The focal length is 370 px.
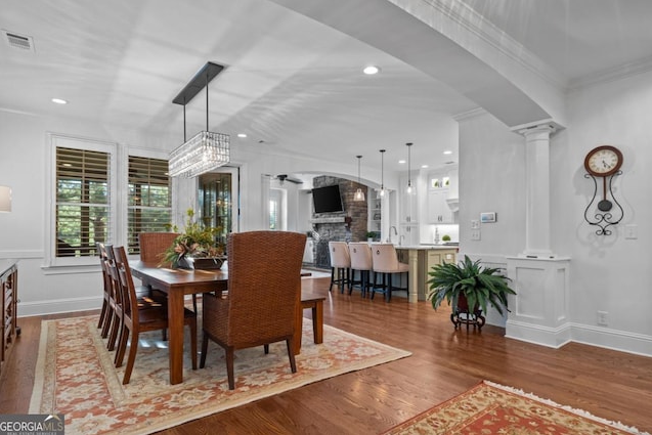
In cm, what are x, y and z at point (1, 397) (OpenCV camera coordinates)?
(-206, 114, 236)

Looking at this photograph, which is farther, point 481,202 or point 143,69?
point 481,202

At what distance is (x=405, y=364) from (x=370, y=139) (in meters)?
4.06

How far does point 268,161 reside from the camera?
6892 mm

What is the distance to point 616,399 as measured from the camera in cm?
239

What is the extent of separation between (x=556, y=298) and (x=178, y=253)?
360 centimetres

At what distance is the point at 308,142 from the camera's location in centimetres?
639

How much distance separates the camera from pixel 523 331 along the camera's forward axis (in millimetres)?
3718

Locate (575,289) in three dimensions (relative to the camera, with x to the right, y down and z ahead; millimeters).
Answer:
(2512, 720, 3735)

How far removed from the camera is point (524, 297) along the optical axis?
376cm

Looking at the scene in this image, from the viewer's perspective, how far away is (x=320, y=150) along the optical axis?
7047 millimetres

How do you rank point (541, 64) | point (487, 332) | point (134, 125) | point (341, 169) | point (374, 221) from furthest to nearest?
point (374, 221) > point (341, 169) > point (134, 125) > point (487, 332) > point (541, 64)

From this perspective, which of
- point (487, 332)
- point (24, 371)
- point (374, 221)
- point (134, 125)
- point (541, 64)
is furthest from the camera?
point (374, 221)

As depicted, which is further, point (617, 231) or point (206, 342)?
point (617, 231)

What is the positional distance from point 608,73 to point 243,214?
17.2ft

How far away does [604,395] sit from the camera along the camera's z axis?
2.45 metres

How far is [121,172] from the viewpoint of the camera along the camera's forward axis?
5368mm

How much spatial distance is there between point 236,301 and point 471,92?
2.54 m

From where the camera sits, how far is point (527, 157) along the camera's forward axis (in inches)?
151

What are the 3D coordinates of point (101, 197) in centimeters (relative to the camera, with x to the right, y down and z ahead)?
(-314, -29, 521)

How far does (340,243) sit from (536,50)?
14.2 feet

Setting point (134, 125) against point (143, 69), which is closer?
point (143, 69)

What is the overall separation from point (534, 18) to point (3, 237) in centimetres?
601
